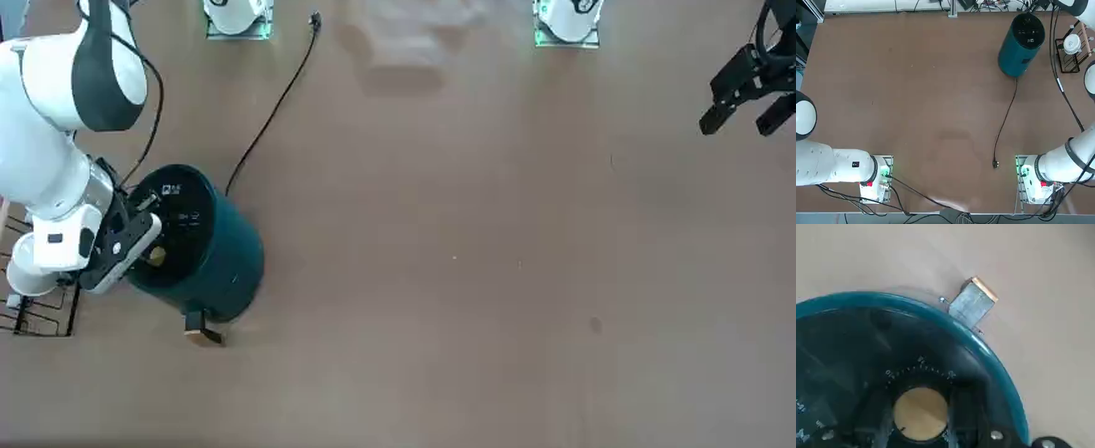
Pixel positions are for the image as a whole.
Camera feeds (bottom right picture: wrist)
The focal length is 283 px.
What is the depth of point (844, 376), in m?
0.17
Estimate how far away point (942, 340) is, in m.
0.17
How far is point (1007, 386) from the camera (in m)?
0.17
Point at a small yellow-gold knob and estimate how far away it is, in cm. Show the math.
Pixel: (920, 414)
Edge pixels: (921, 386), (921, 441)
Size in pixels = 441 - 386 = 55 px
Real size ~ 3.1 cm
Distance from the camera = focal length * real size / size in pixels = 283 * 3.1 / 55 = 16.0 cm
